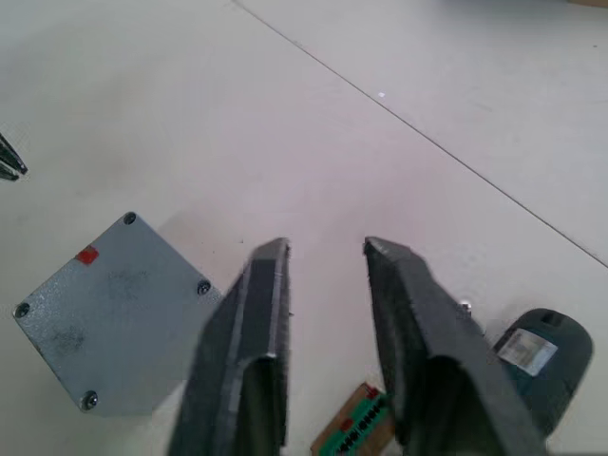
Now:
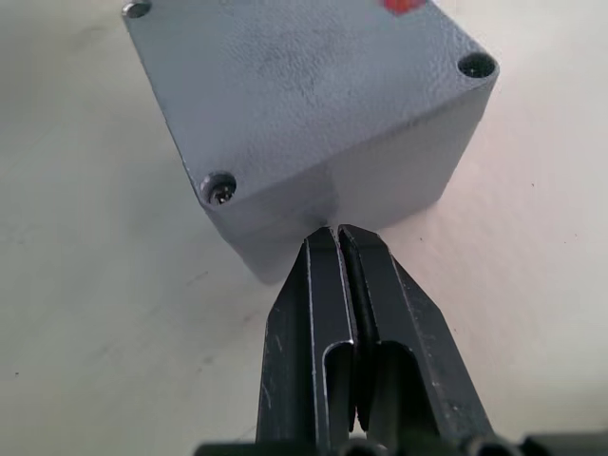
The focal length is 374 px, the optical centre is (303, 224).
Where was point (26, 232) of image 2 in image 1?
out of view
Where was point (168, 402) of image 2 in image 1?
out of view
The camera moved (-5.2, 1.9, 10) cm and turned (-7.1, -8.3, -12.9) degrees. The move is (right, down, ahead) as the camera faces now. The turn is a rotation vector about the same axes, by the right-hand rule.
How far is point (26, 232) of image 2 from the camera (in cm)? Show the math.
Match in image 1: out of view, so can't triangulate
Estimated depth ≈ 14.6 cm
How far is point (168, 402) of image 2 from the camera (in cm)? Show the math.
Match in image 1: out of view, so can't triangulate
Estimated depth ≈ 11.6 cm
